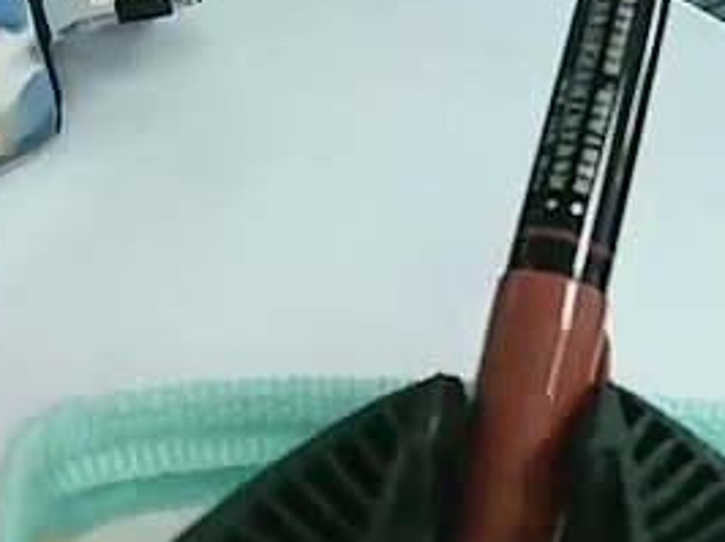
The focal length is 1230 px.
The camera sees the spot at pixel (243, 243) at a depth of 44.6 cm.
The red-brown pen at (614, 31) lies at roughly 15.7 cm from the camera.
The nearer to the camera, of the spot at pixel (421, 276) and the spot at pixel (464, 20), is the spot at pixel (421, 276).
distance from the spot at pixel (132, 336) to the red-brown pen at (614, 31) is roughly 28.8 cm
The distance between the lens and the spot at pixel (680, 295) is 42.1 cm.
Along the camera's viewing axis, the spot at pixel (418, 9) is 54.7 cm out.
Checking the spot at pixel (132, 336) against the spot at pixel (508, 93), the one with less depth is the spot at pixel (132, 336).
